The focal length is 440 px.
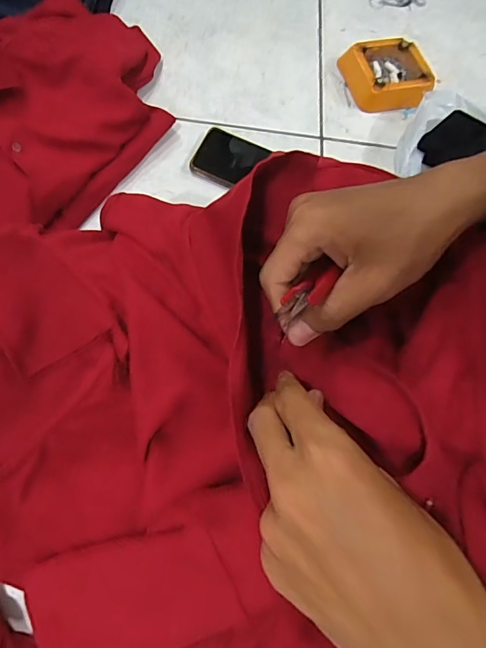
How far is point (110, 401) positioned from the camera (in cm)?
28.9

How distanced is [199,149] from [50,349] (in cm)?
39.0

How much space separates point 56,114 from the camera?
1.503 ft

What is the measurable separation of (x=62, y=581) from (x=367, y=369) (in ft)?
0.738

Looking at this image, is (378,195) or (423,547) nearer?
(423,547)

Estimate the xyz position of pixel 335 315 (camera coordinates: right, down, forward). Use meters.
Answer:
(0.051, -0.010, 0.273)

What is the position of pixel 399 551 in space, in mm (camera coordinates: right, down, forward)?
(58, 84, 213)

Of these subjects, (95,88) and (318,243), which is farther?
(95,88)

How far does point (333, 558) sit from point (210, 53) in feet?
2.093

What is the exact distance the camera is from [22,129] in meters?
0.447

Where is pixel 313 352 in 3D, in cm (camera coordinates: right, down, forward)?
(4.2, 1.3, 30.4)

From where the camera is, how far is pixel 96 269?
11.70 inches

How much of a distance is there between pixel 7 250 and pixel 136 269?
0.290 feet

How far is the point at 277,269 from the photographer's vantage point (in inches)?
10.79

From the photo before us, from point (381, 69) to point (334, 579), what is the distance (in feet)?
2.126

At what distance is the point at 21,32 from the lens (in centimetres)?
46.0

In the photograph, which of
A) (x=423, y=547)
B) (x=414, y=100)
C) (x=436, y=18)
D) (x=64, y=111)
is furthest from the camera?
(x=436, y=18)

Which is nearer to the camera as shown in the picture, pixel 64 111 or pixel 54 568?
pixel 54 568

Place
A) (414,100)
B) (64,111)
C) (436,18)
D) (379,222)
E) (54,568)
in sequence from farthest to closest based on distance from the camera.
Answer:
(436,18) > (414,100) > (64,111) > (54,568) > (379,222)

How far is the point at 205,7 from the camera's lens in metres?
0.617

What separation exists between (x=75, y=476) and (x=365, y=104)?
60.1 cm

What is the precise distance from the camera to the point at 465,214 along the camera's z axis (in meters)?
0.263

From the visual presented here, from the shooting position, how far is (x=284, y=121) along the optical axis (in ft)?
1.955
